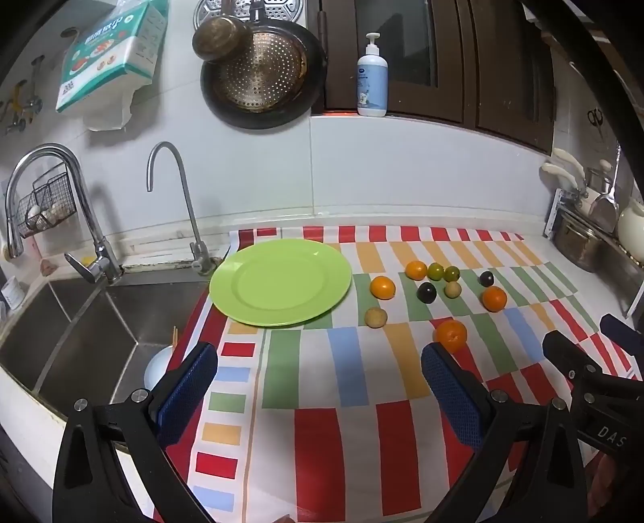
what depth is pixel (285, 84) at
(Unit: mm) -> Roughly 321 mm from the viewpoint.
What's the depth of pixel (380, 124) in this frame? (Unit: mm) -> The camera is 405 mm from pixel (380, 124).
Measured from the camera, is pixel (326, 462) farther than pixel (294, 421)? True or false? -> False.
Please report the distance between the lens and pixel (130, 257). (Unit: mm) -> It's roughly 496 mm from the lens.
